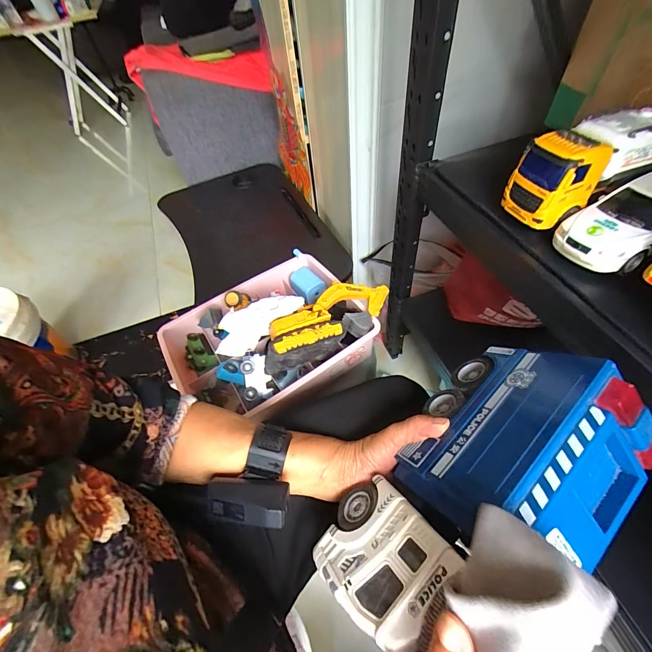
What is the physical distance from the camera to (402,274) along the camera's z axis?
26.59 inches

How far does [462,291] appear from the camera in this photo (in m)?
0.63

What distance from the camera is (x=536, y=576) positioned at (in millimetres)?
165

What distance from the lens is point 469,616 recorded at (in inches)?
6.67

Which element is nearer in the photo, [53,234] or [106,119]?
[53,234]

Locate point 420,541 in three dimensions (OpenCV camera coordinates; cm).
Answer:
(6.8, 15.3, 23.7)

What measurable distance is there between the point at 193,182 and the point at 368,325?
851mm

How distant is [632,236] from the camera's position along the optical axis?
300 millimetres

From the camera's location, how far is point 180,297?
50.40 inches

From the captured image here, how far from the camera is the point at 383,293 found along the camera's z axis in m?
0.55

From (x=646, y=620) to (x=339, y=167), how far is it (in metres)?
1.17

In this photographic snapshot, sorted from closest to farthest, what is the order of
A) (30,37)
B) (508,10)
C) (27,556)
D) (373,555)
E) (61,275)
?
(27,556) < (373,555) < (508,10) < (61,275) < (30,37)

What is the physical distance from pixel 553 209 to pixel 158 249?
1.23m

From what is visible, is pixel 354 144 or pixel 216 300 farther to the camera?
pixel 354 144

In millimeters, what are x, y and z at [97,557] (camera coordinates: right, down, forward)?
(-108, 110, 157)

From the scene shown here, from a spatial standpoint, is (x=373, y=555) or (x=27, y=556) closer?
(x=27, y=556)

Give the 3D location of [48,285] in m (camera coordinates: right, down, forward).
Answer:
(-1.065, -0.155, 1.275)

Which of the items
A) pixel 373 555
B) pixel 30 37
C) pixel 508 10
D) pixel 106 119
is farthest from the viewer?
pixel 106 119

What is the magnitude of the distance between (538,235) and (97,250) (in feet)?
4.83

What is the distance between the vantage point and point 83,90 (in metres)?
1.78

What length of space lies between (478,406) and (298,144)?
0.78m

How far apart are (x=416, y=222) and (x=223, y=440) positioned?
467mm

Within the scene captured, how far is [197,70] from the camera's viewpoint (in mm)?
865
